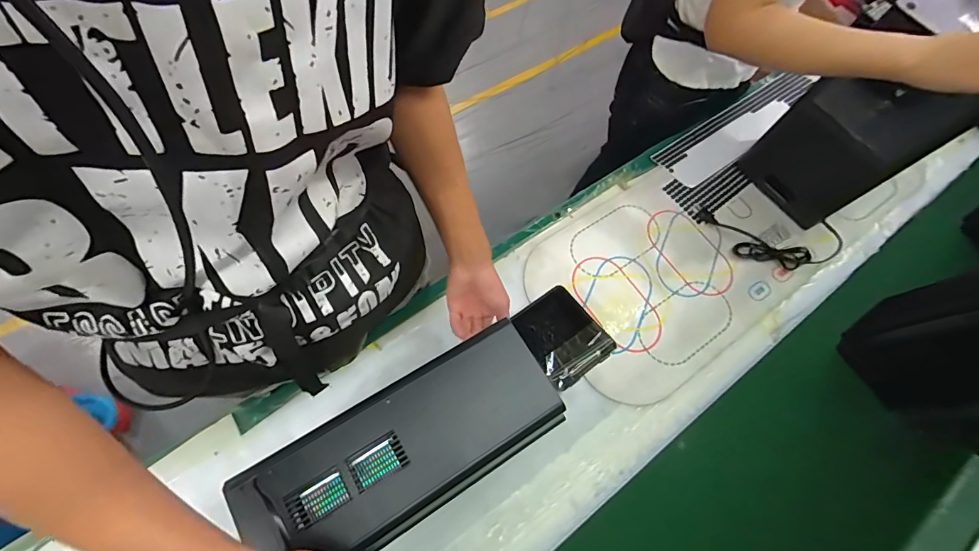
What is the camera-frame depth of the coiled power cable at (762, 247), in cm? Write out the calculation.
Opposite edges: (695, 220), (841, 237)
True size across the line of sight ≈ 27.8 cm
Size in the image = sqrt((841 - 695)^2 + (237 - 220)^2) = 147 px
Focal length ≈ 430 px
Depth = focal length * true size / size in the image = 430 * 27.8 / 147 = 81.3 cm
